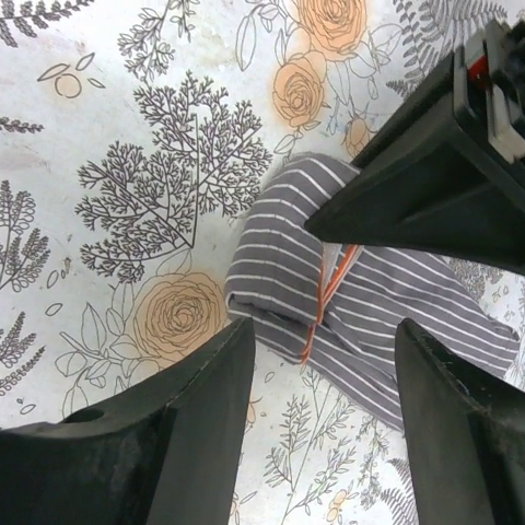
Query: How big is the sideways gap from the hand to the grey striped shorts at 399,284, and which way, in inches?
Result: Best guess: 1.6in to the right.
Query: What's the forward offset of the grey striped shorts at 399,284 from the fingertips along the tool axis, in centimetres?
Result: The grey striped shorts at 399,284 is 6.9cm ahead.
